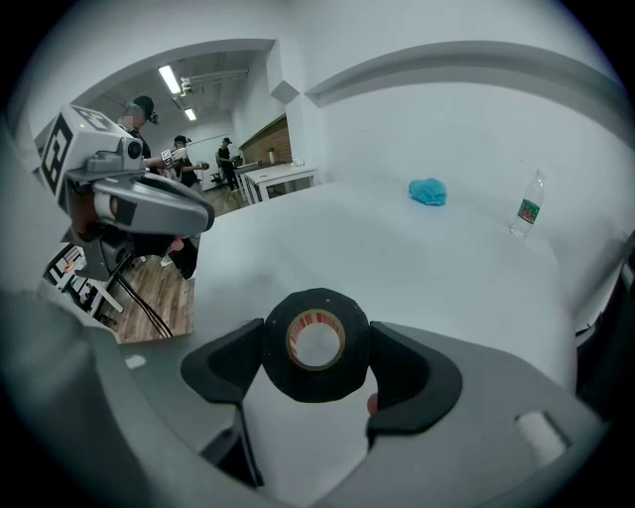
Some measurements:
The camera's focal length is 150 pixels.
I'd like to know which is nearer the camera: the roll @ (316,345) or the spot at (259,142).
the roll @ (316,345)
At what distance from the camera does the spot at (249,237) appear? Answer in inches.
I'd say 15.2 inches.
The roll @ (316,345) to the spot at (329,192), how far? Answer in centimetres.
About 59.6 centimetres apart.
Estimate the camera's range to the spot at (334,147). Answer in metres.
1.320 metres from the camera.
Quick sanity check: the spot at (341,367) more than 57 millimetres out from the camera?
Yep
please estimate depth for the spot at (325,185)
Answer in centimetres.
74.7 centimetres from the camera.
